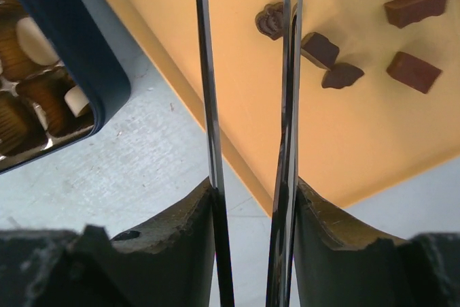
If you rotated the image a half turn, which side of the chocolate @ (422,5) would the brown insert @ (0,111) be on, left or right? right
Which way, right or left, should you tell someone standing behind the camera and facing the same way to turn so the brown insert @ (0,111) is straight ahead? left
